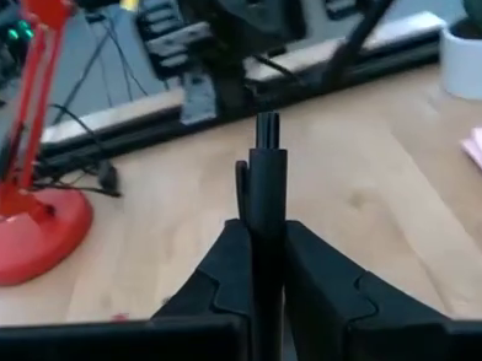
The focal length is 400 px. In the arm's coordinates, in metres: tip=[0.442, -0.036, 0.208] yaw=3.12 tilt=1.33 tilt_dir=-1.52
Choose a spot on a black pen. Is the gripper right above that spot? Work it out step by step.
Black pen: at (263, 204)
Going straight down, the gripper lands at: (267, 236)
Gap right in the picture ~ 0.002 m
Gap up in the picture ~ -0.003 m
Picture right, in the arm's axes = (cos(yaw), sin(yaw)) = (cos(3.12), sin(3.12)) = (-1.000, 0.022)
Picture up, in the arm's axes = (-sin(yaw), cos(yaw)) = (-0.022, -1.000)
Move = gap right * picture right + gap up * picture up = 0.002 * (-1.000, 0.022) + (-0.003) * (-0.022, -1.000) = (-0.002, 0.003) m
Goal = tip + move = (0.442, -0.036) + (-0.002, 0.003) = (0.440, -0.033) m
Distance to move = sqrt((-0.002)**2 + 0.003**2) = 0.004 m
Lined up (within 0.02 m)? 0.004 < 0.02, so yes
